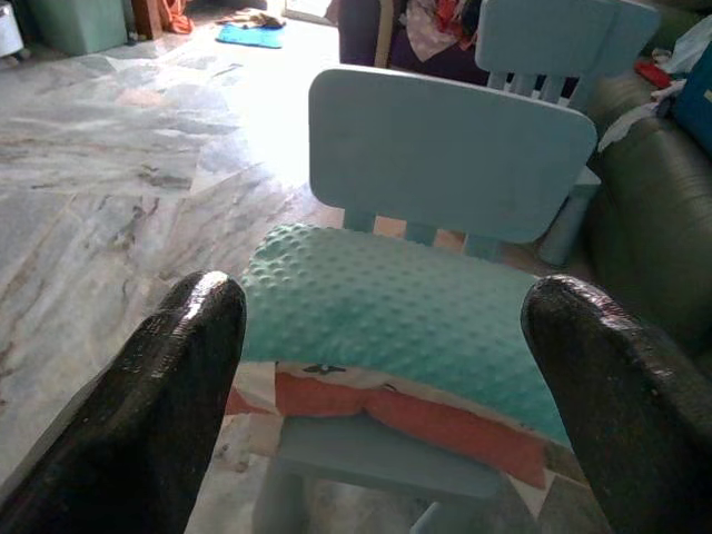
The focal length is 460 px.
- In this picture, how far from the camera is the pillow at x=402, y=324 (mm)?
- 520 mm.
